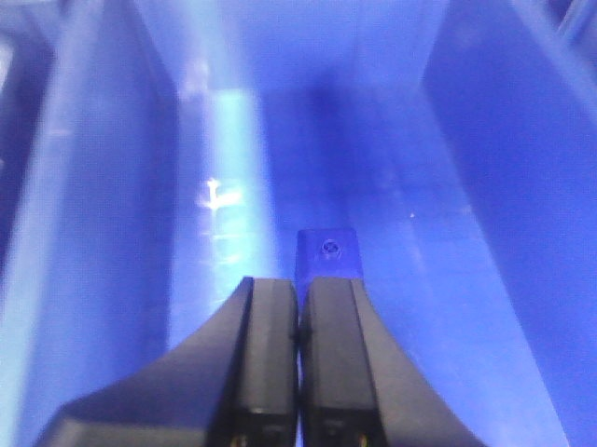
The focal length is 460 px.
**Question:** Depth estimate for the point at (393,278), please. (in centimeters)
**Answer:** 40.3 centimeters or so.

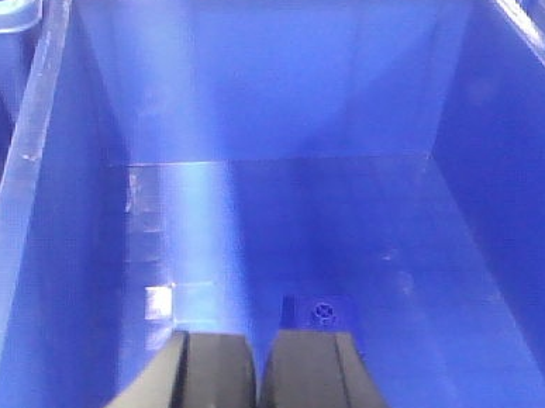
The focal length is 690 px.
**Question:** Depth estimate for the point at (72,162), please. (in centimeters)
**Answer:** 45.9 centimeters or so.

